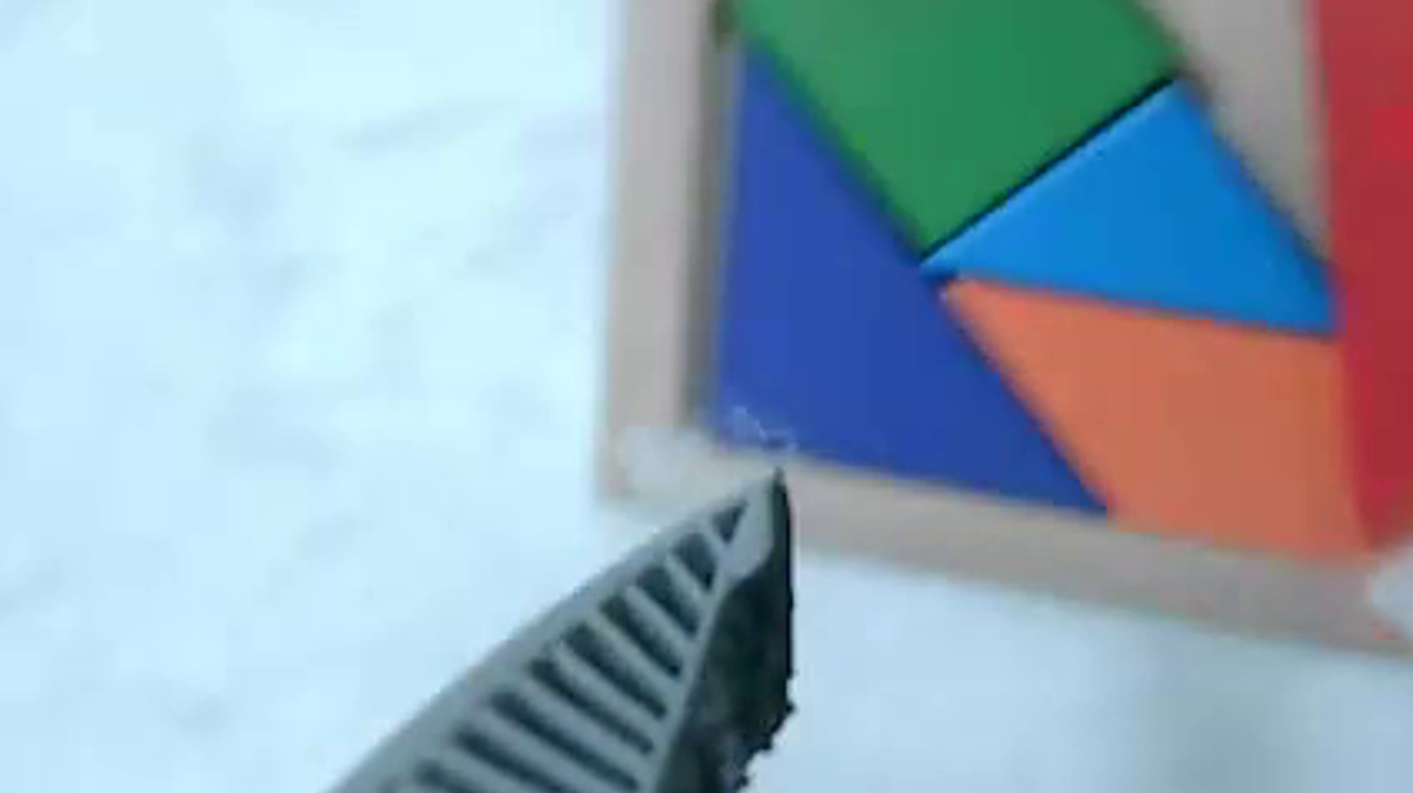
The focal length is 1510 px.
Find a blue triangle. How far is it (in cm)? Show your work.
Location: (1148, 218)
Edges: (1130, 301), (1164, 87)
Span in the image = sqrt((1164 - 1130)^2 + (301 - 87)^2) = 217 px
Real span ≈ 2.6 cm
Depth = focal length * real span / span in the image = 1510 * 2.6 / 217 = 18.1 cm
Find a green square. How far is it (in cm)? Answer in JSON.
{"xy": [948, 18], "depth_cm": 17.4}
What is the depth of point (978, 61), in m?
0.175
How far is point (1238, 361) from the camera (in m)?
0.180
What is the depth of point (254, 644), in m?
0.215
